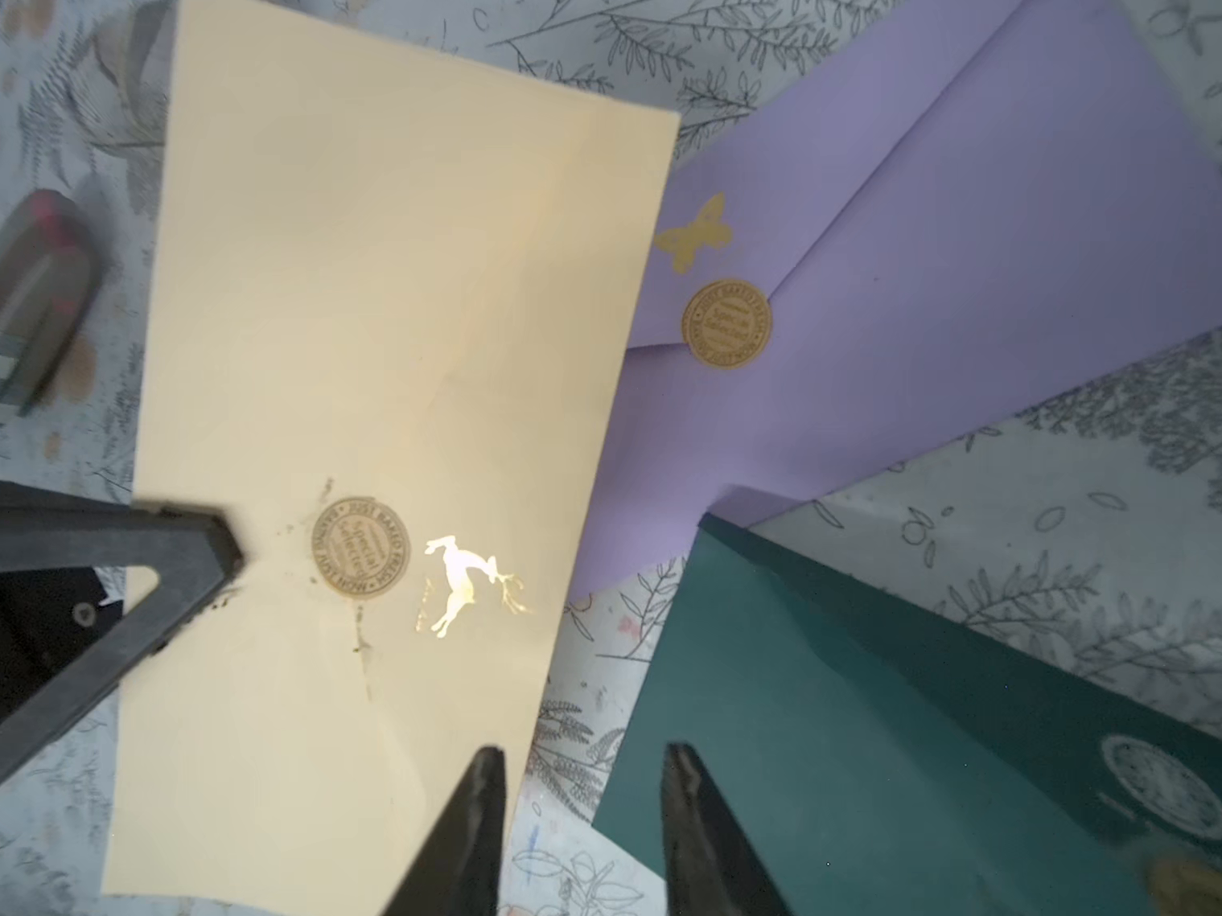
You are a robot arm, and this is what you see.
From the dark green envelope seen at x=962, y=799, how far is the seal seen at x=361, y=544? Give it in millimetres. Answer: 168 millimetres.
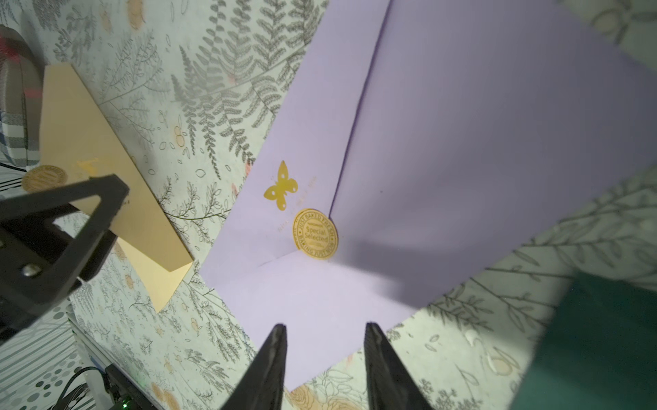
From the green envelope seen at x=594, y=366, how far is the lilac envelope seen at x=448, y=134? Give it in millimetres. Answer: 87 millimetres.
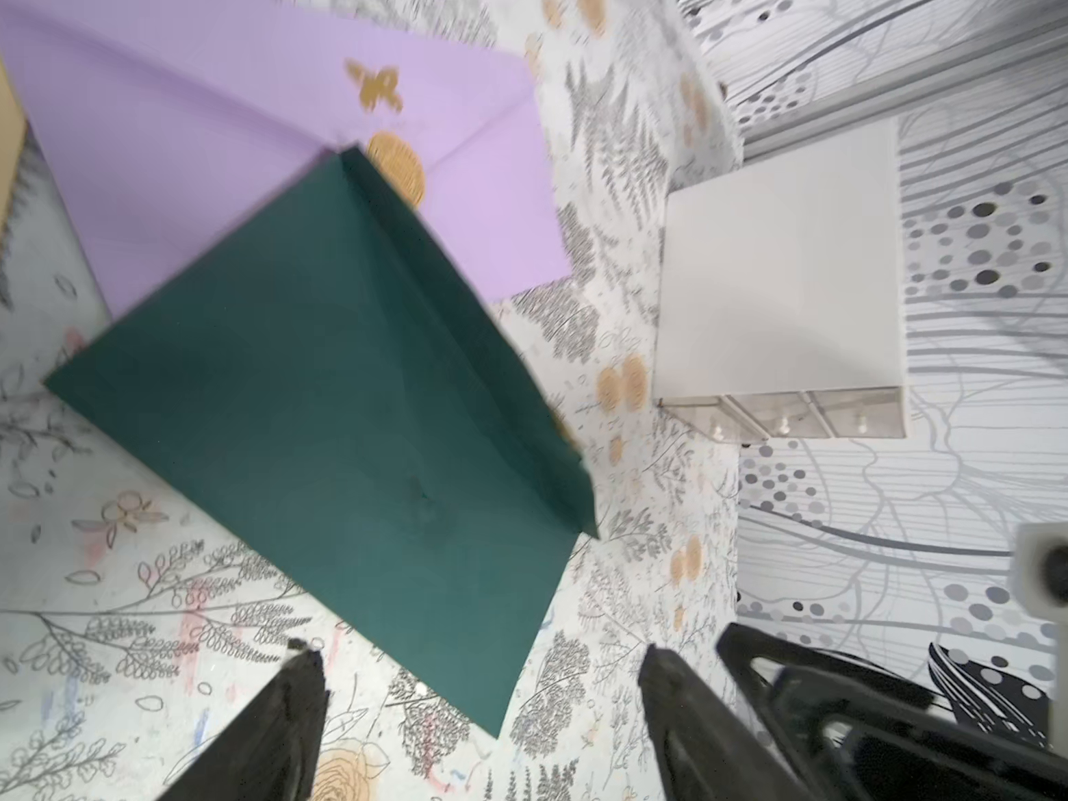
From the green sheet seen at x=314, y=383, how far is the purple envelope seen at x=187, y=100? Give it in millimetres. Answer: 83 millimetres.
